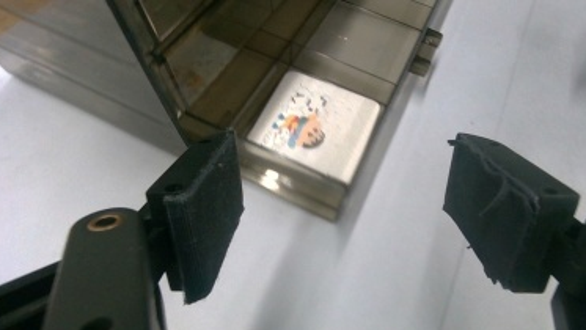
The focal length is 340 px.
object width the small white card at 316,121: 6 cm
depth reading for the small white card at 316,121: 19 cm
